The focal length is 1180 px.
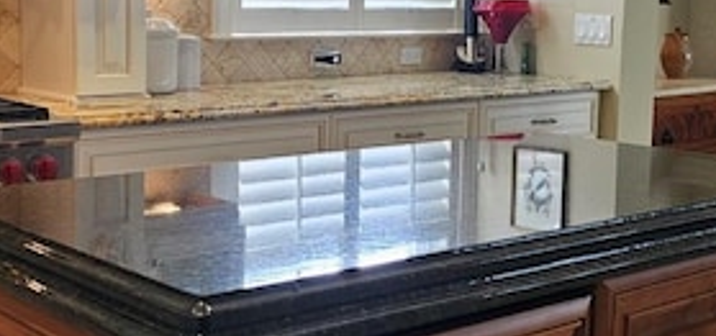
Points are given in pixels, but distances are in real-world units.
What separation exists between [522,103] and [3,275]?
334 centimetres

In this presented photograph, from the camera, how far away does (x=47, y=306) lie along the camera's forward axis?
4.02 ft

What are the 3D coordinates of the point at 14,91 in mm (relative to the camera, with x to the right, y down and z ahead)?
(-1103, -246, 3708)

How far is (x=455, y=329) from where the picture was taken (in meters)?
1.34

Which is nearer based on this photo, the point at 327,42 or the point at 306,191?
the point at 306,191

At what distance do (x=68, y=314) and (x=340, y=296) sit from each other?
28cm

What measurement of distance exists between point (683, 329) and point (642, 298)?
0.12 m

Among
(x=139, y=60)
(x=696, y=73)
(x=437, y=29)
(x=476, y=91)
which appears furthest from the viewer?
(x=696, y=73)

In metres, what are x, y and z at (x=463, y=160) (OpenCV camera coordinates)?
(0.18, -0.01, 2.05)

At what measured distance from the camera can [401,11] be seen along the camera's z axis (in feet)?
16.1

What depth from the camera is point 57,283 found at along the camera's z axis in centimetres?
123

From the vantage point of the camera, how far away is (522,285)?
1387 mm

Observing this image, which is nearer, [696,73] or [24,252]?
[24,252]

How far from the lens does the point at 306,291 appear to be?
1.19 metres

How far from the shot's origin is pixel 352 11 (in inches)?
185

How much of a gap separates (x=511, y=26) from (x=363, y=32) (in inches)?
26.2

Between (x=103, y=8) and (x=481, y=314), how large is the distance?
2379 mm

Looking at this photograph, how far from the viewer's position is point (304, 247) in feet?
4.41

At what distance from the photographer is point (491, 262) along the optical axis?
53.6 inches

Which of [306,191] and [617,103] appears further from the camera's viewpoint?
[617,103]

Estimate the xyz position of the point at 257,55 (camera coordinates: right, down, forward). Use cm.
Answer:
(-38, -42, 440)

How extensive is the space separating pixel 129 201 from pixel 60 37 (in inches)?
81.0

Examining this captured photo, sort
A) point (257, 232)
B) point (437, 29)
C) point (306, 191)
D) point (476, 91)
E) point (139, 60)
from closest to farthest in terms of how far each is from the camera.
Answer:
point (257, 232) → point (306, 191) → point (139, 60) → point (476, 91) → point (437, 29)
